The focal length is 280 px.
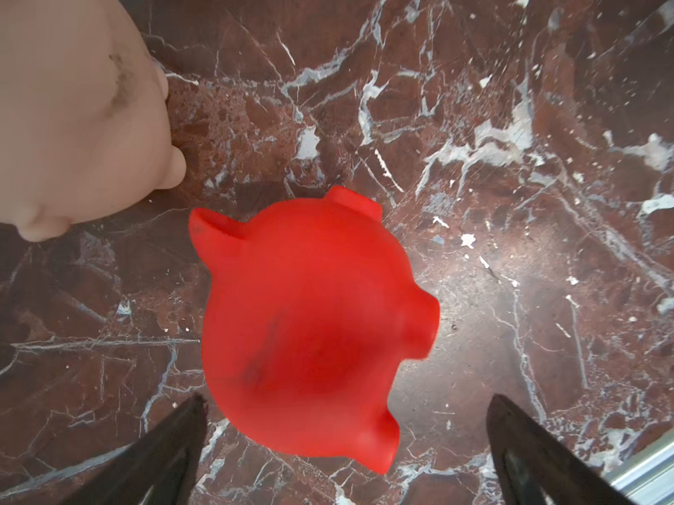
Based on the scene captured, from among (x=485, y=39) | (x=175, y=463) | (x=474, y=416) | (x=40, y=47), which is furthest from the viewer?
(x=474, y=416)

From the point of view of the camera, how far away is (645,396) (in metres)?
0.211

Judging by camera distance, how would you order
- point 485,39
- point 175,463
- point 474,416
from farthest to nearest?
1. point 474,416
2. point 485,39
3. point 175,463

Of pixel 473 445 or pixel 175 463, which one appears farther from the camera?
pixel 473 445

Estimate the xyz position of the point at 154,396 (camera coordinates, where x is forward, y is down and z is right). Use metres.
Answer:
(0.222, 0.104, -0.140)

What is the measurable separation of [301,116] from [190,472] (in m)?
0.177

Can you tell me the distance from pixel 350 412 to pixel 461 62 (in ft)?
0.647

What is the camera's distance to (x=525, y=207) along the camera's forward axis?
19.0 cm

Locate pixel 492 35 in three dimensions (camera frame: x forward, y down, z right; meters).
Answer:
(0.173, -0.127, 0.097)

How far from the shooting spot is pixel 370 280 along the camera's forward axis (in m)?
0.106

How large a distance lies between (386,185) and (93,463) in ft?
1.015

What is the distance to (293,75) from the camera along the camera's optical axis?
18.1 cm

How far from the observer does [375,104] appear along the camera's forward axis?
182 millimetres

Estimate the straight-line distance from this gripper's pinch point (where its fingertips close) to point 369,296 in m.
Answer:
0.037

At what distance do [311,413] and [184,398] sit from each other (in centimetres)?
16.5

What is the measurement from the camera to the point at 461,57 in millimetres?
176

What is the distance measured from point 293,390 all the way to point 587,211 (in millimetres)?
219

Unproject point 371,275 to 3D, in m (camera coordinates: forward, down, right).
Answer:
(0.107, 0.008, 0.013)

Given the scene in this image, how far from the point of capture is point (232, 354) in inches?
4.42

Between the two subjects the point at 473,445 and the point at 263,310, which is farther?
the point at 473,445

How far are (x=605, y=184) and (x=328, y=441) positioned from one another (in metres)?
0.229

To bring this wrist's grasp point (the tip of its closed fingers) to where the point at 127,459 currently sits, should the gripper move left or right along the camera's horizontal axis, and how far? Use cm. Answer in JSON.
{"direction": "left", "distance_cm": 5.3}

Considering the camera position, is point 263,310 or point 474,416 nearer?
point 263,310

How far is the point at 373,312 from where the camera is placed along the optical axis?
0.105 m

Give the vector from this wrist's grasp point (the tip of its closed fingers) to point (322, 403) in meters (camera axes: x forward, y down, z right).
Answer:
(0.011, 0.003, -0.008)

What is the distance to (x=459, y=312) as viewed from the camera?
20.4 centimetres

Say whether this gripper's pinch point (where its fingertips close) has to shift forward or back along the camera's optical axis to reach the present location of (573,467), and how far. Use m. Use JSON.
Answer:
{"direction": "back", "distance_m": 0.032}
